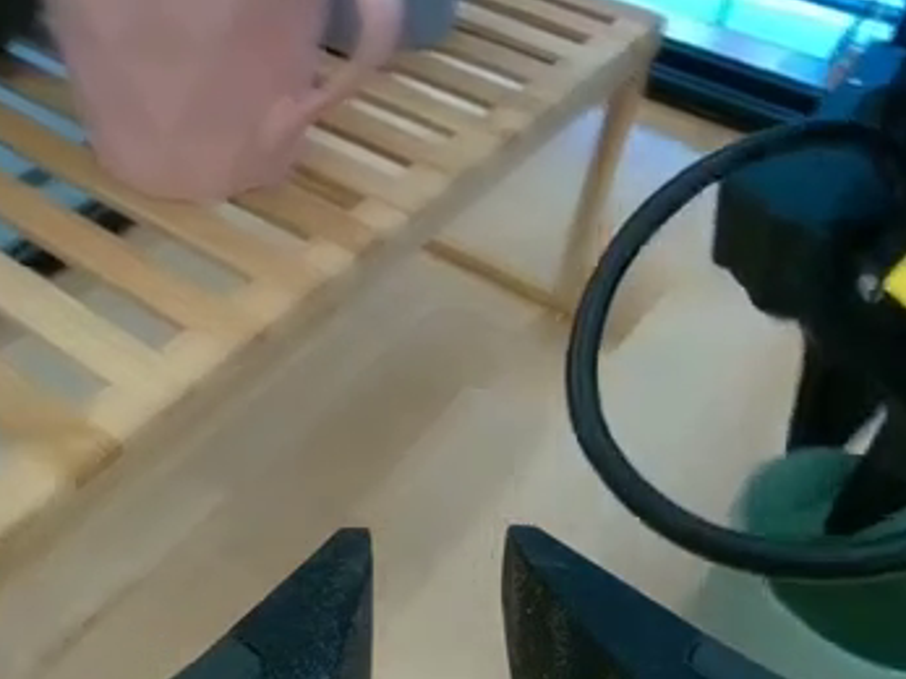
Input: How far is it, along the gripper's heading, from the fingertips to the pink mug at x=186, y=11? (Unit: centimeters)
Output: Looks like 14.8 centimeters.
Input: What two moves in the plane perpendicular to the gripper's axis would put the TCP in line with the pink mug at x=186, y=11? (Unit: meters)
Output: Go 0.055 meters left and 0.079 meters up.
